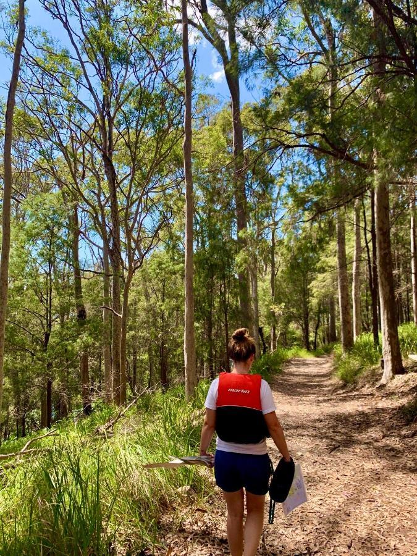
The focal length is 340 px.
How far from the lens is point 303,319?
29719mm

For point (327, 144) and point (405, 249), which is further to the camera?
point (405, 249)

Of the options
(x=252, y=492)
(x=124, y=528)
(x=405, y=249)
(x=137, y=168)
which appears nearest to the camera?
(x=252, y=492)

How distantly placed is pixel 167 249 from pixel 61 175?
564 centimetres

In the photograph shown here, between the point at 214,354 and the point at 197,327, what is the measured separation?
3.89ft

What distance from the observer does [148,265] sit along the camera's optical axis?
1805 cm

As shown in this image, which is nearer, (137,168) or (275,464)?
(275,464)

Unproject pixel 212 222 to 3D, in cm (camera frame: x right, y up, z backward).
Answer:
(10, 149, -911)

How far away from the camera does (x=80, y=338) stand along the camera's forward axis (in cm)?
1195

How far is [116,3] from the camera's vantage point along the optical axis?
9.15 metres

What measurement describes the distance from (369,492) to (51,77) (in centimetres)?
1192

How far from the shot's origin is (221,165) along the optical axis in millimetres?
7105

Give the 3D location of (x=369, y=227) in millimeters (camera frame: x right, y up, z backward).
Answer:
(7042, 2226, -14938)

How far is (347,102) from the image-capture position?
586cm

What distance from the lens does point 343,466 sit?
3.94 m

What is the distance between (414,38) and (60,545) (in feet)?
20.2

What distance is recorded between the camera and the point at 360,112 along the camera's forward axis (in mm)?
5309

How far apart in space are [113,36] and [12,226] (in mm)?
7615

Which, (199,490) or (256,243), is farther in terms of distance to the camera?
(256,243)

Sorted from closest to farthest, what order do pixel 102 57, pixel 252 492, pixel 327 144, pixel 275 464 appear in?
pixel 252 492 → pixel 275 464 → pixel 327 144 → pixel 102 57

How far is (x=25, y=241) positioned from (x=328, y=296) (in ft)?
64.8

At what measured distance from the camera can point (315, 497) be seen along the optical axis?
330 centimetres

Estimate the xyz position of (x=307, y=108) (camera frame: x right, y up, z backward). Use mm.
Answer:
(1574, 2684, -5414)
